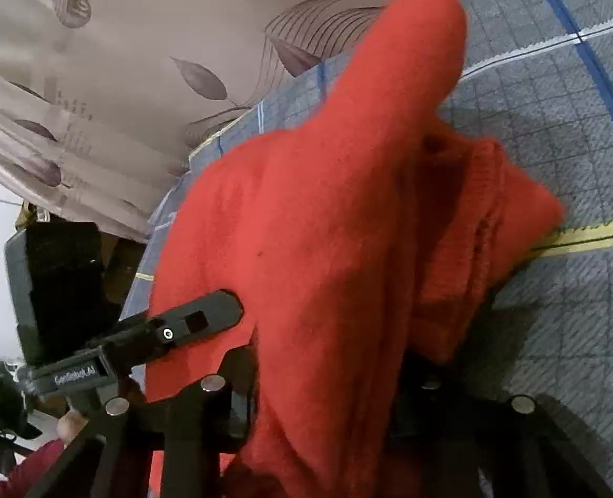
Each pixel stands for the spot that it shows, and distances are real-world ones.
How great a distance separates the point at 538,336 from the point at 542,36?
0.492ft

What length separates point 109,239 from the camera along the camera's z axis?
3.437 ft

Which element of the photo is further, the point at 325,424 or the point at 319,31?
the point at 319,31

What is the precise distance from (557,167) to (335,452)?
4.81 inches

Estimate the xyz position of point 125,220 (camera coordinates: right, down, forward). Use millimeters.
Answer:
(-530, -79, 839)

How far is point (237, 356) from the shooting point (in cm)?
9.2

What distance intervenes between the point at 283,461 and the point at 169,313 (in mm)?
104

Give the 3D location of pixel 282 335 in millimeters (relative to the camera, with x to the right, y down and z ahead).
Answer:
(-5, 18, 67)

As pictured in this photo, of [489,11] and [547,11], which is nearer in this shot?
[547,11]

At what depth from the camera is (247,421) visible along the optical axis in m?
0.068

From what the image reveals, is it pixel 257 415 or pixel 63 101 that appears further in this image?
pixel 63 101

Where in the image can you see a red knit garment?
(335, 223)

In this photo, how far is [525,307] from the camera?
88 millimetres

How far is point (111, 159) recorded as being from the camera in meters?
0.599

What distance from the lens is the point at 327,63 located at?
26.7cm

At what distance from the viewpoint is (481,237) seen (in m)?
0.087

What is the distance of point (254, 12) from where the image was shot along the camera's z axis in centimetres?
24.0

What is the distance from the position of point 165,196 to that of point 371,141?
0.751m
